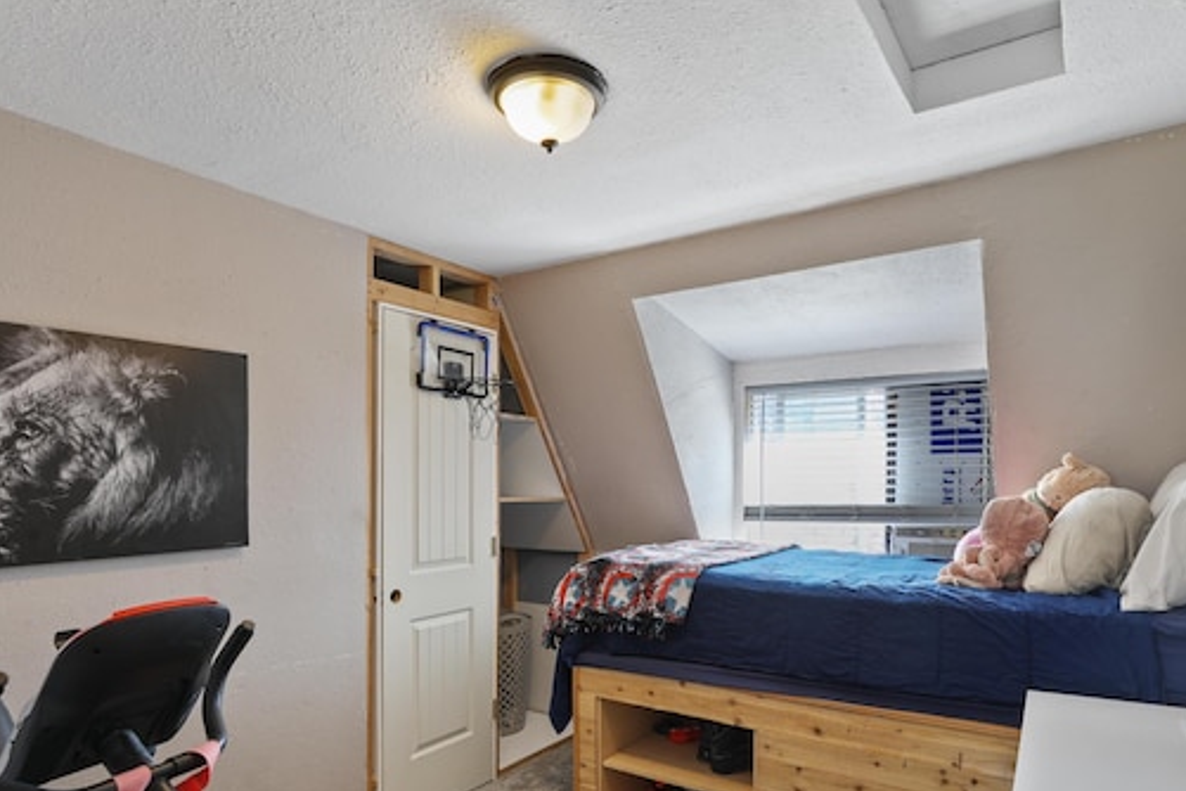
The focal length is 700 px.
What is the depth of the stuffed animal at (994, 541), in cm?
218.8
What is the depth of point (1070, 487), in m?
2.32
